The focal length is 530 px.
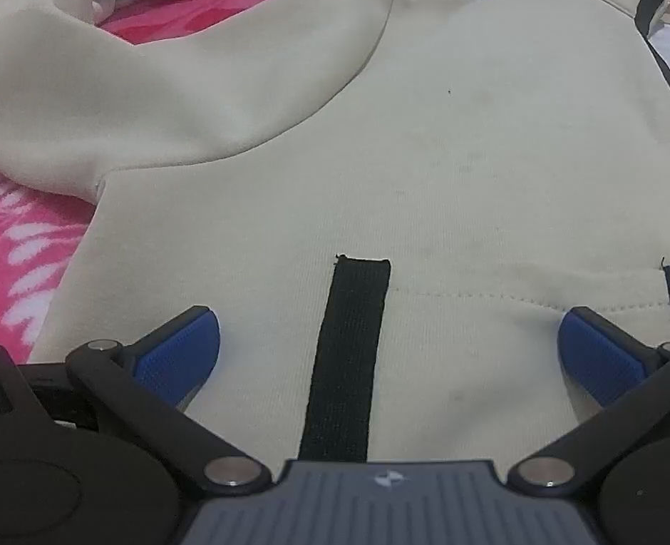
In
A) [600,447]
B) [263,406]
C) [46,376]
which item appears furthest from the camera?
[263,406]

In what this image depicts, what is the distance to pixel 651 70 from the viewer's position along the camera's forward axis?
0.229 metres

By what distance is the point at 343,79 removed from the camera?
223mm

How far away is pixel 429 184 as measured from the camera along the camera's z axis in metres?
0.179

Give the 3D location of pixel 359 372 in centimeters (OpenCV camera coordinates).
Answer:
(0.6, 2.5, 13.4)

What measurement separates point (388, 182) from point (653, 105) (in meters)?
0.144

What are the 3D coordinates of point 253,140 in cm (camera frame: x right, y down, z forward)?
(-3.2, -5.0, 19.7)

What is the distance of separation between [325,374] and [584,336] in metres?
0.063

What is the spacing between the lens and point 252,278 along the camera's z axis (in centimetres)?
15.7

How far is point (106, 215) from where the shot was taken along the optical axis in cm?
16.6

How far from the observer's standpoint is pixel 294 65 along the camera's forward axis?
229 mm

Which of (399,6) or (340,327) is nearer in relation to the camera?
(340,327)

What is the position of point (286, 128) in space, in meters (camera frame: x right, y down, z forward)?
(-0.020, -0.057, 0.206)

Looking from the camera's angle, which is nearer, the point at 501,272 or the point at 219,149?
the point at 501,272

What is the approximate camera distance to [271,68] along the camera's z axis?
23.2 centimetres

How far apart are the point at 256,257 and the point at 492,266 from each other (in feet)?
0.233

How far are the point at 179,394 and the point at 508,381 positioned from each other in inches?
3.07

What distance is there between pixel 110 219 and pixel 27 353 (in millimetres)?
52

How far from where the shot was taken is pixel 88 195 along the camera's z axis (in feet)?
0.592

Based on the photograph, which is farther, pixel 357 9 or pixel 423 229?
pixel 357 9

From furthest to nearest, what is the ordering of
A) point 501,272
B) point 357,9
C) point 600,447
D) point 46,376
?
point 357,9
point 501,272
point 46,376
point 600,447

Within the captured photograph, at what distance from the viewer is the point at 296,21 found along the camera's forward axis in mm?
248

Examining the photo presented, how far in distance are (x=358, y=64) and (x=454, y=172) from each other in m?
0.083
